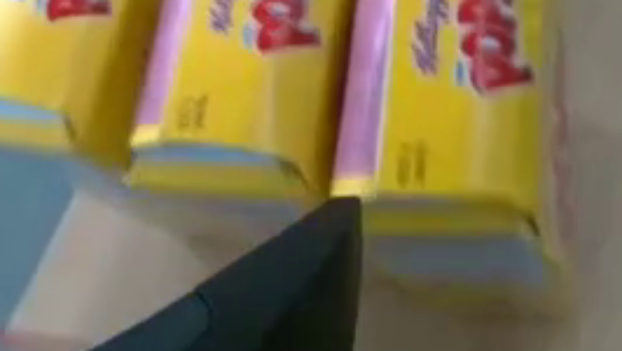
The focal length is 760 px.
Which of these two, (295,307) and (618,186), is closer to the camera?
(295,307)

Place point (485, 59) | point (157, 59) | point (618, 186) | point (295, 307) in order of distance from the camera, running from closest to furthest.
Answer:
point (295, 307) → point (485, 59) → point (157, 59) → point (618, 186)

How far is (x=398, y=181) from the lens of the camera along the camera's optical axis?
0.439 ft

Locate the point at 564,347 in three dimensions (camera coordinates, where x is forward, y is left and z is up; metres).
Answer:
(0.230, -0.078, -0.053)

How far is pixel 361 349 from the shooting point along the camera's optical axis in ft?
0.824

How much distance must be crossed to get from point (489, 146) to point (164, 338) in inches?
3.05

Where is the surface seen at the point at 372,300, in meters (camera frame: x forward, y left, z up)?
(0.254, -0.021, -0.041)

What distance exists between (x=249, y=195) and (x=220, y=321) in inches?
3.33

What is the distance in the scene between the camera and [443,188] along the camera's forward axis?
0.131 m

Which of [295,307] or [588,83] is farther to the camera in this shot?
[588,83]

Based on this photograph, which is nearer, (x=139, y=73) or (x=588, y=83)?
(x=139, y=73)

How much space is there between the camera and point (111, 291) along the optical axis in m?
0.289

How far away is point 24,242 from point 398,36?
154.6 centimetres

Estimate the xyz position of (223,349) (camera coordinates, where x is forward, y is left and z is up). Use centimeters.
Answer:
(6.7, 0.7, -1.4)

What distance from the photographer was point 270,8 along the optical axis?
5.95 inches

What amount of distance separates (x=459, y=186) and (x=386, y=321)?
0.128 metres

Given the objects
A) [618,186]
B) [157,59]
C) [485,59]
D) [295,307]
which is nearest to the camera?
[295,307]

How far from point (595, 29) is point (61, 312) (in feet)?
0.704

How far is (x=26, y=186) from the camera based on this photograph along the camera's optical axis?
162.2cm

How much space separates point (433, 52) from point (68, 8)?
8.0cm

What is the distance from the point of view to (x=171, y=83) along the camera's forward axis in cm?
15.3

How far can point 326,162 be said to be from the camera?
14.9 centimetres

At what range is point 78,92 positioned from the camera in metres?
0.165
